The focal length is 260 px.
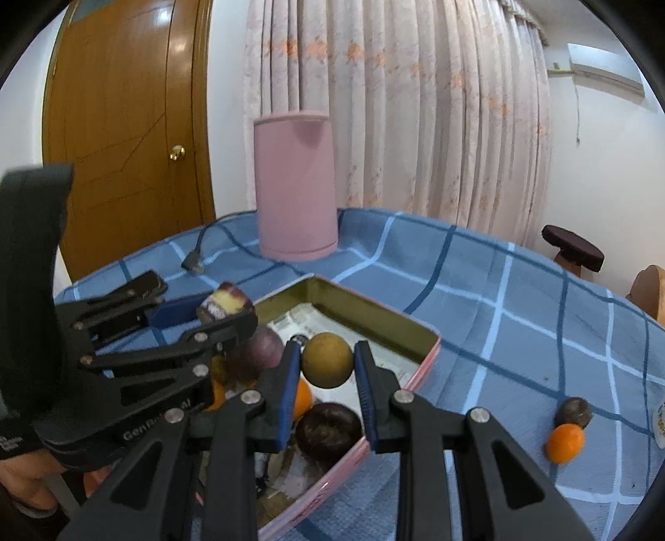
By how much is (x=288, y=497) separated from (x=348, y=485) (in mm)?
40

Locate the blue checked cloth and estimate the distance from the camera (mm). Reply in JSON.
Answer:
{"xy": [520, 311], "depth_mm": 265}

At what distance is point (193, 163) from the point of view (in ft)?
2.86

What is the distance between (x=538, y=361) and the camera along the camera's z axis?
7.81 inches

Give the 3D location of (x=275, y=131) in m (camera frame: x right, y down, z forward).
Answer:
(-0.069, -0.213, 0.303)

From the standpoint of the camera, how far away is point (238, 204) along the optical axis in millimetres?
1008

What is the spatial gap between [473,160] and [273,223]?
4.570 ft

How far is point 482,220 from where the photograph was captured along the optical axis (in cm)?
147.1

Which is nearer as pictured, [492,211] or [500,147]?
[500,147]

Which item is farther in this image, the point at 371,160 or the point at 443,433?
the point at 371,160

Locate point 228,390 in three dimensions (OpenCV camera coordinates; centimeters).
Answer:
(-7.8, 8.5, 18.2)

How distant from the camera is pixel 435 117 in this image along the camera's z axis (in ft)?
3.36

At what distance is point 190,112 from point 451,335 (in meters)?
1.13

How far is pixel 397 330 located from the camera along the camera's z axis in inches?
8.59

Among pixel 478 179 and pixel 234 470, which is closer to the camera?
pixel 234 470

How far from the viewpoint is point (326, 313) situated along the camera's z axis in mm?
279

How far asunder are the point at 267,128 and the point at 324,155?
9.4cm

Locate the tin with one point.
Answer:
(428,353)

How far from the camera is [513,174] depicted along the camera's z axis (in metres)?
1.44
